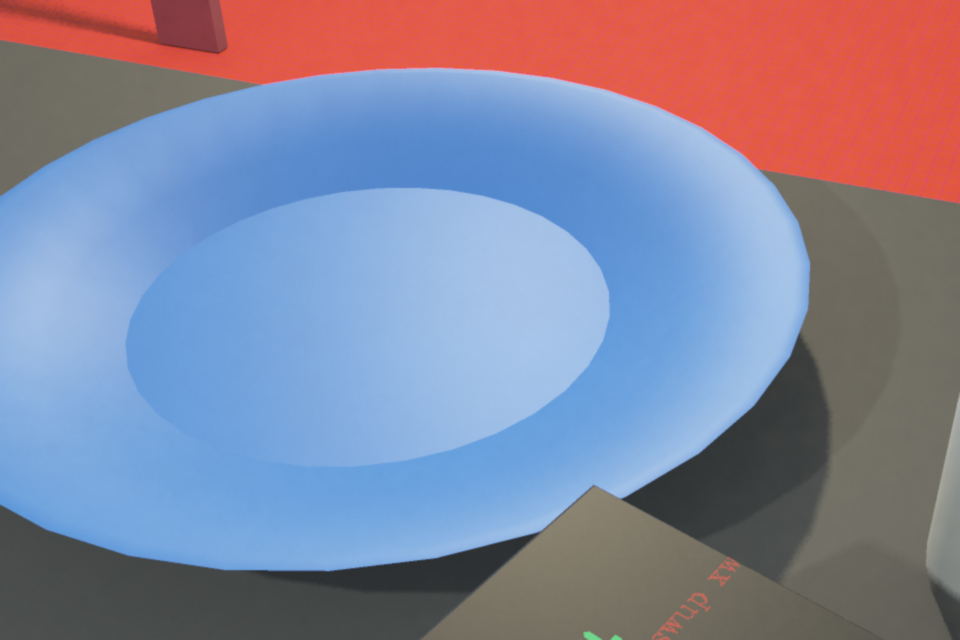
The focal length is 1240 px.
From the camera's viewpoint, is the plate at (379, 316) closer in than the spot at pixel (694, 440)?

No

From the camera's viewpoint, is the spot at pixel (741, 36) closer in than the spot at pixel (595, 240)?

No

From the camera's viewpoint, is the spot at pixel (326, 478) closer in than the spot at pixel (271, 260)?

Yes

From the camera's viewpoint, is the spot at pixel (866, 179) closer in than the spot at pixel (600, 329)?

No

